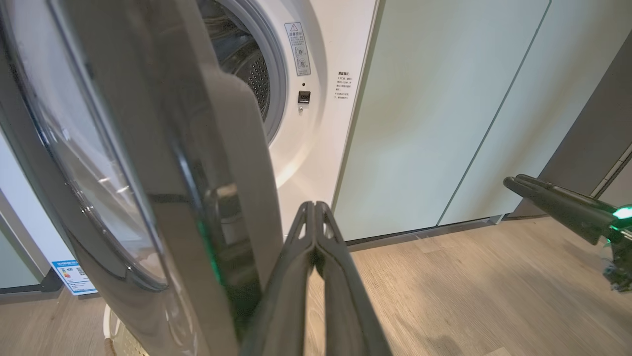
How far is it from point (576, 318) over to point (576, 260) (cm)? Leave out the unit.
33

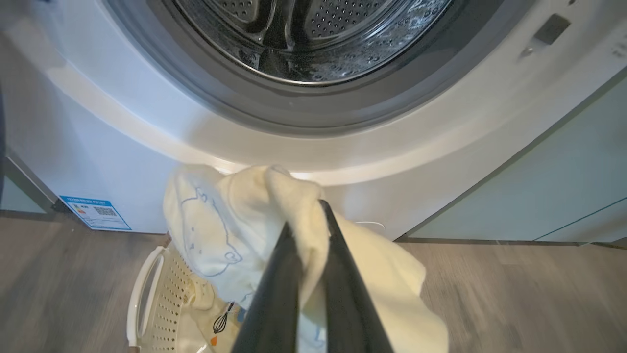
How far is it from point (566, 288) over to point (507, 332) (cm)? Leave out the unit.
32

